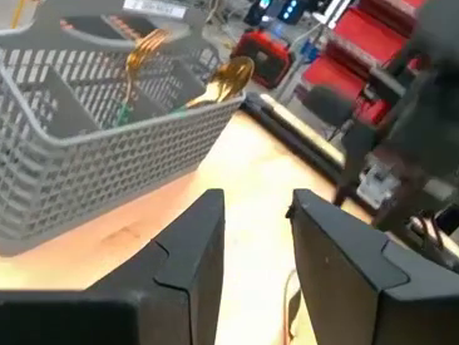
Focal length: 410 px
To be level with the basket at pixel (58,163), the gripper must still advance 7 inches.
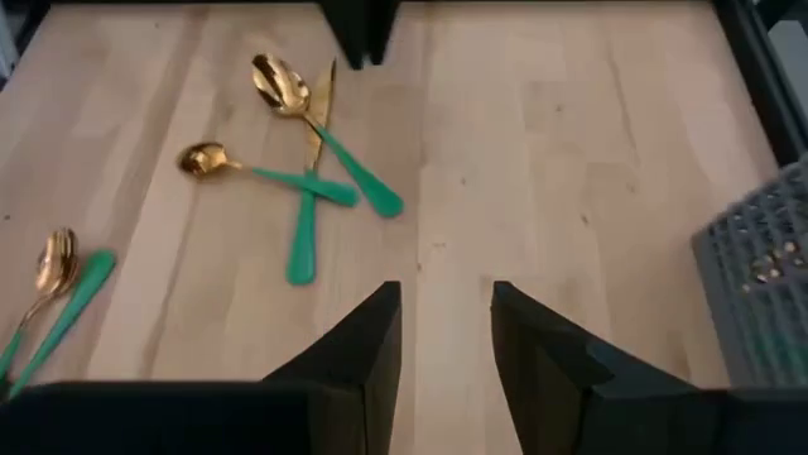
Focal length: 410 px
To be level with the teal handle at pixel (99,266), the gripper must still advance 8 inches.
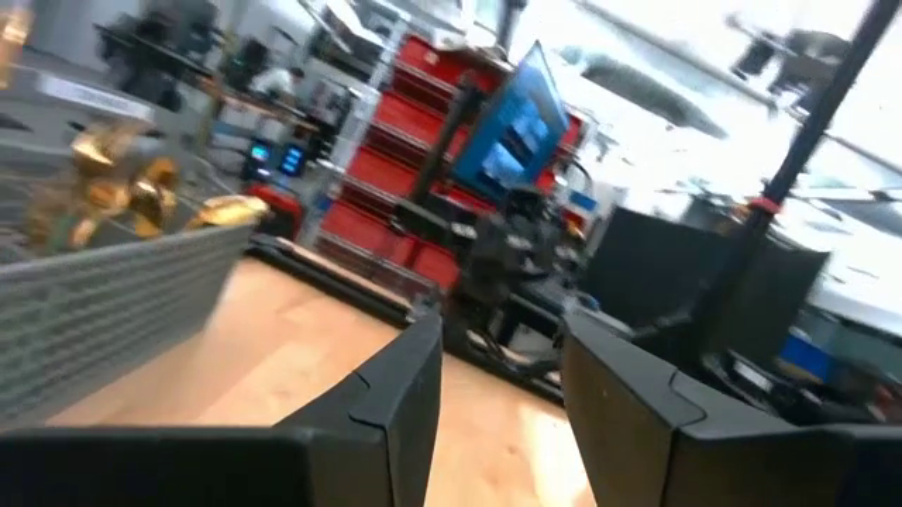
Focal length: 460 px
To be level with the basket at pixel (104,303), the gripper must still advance 7 inches.
